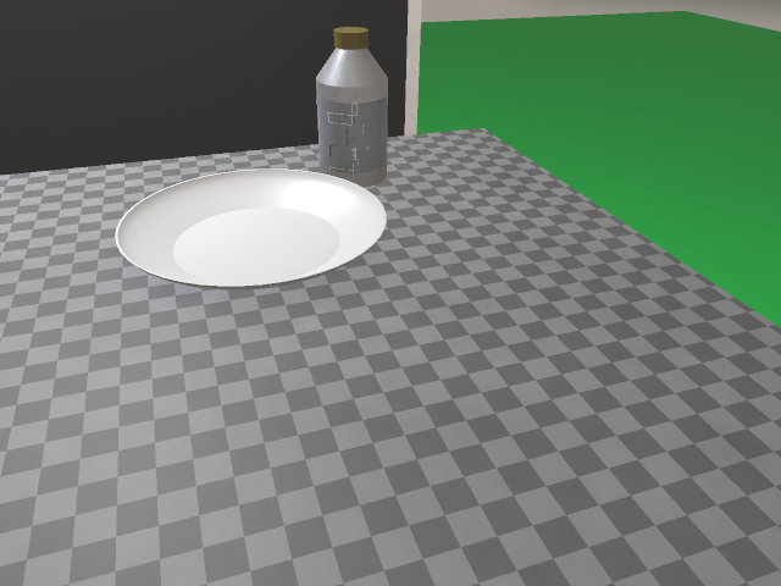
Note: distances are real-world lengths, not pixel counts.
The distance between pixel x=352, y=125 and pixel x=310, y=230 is 11 cm.
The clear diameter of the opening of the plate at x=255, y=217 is 20 cm.
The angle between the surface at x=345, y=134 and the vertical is 0°.
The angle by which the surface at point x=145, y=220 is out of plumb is 57°.
